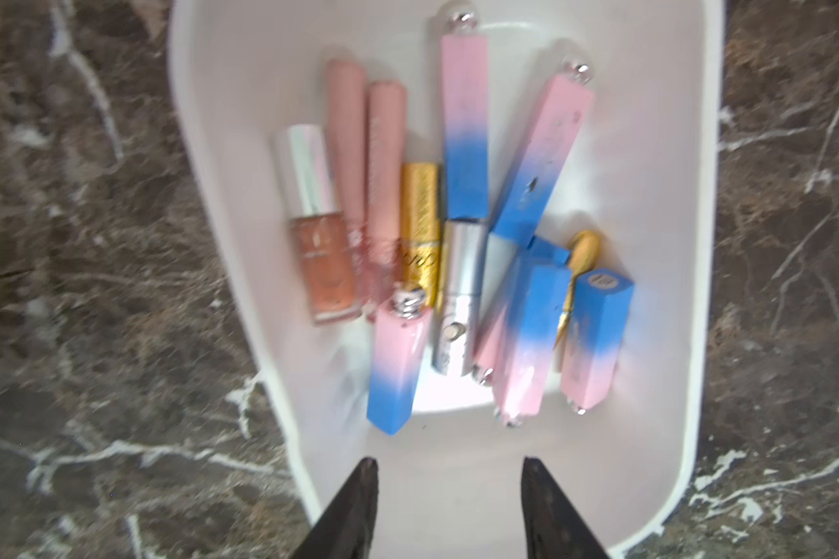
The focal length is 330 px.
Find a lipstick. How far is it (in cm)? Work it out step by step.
Location: (565, 100)
Opposite edges: (522, 141), (565, 160)
Span in the image = sqrt((565 - 522)**2 + (160 - 141)**2) = 47 px
Real span ~ 2.1 cm
Depth = focal length * real span / span in the image = 330 * 2.1 / 47 = 14.7 cm
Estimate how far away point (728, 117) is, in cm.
16.9
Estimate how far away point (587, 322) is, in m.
0.16
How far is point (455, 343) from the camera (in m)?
0.17
